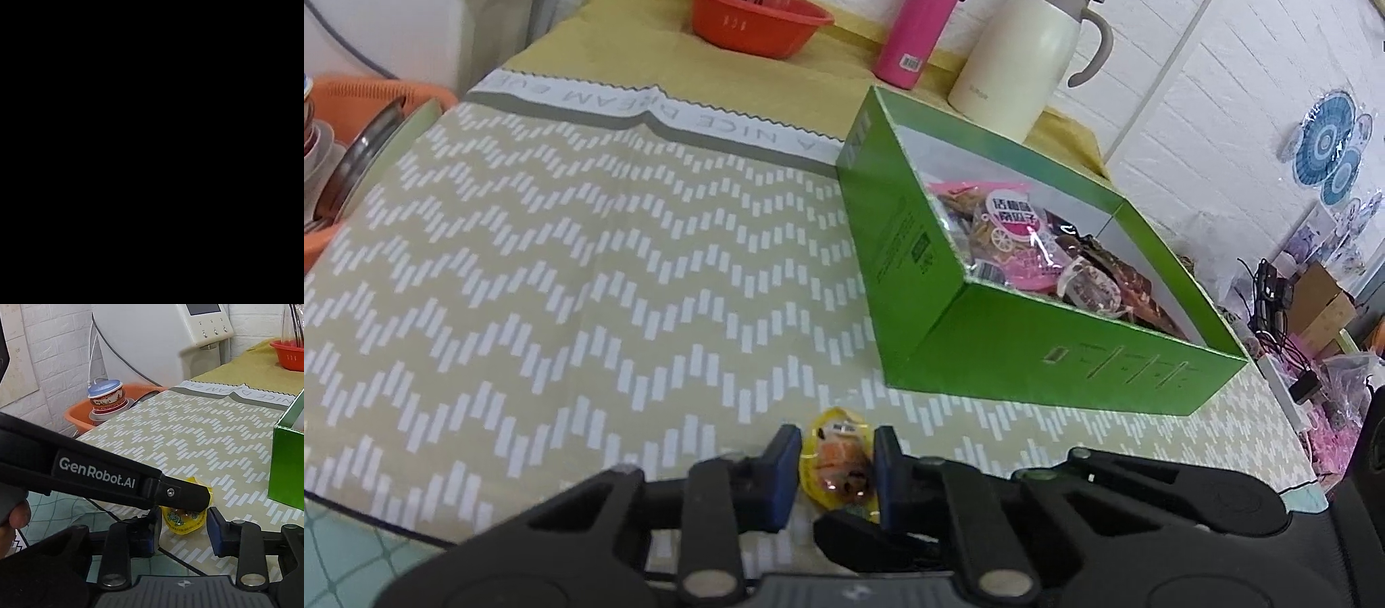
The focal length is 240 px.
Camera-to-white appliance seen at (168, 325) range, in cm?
The white appliance seen at (168, 325) has a depth from the camera of 58.1 centimetres.

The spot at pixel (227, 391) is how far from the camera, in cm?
Along the camera's viewing axis, the spot at pixel (227, 391) is 40.7 centimetres out.

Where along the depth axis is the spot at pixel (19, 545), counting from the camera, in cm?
The spot at pixel (19, 545) sits 19.8 centimetres from the camera.

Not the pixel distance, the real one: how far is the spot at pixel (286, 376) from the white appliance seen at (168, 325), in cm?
The spot at pixel (286, 376) and the white appliance seen at (168, 325) are 34.4 centimetres apart.

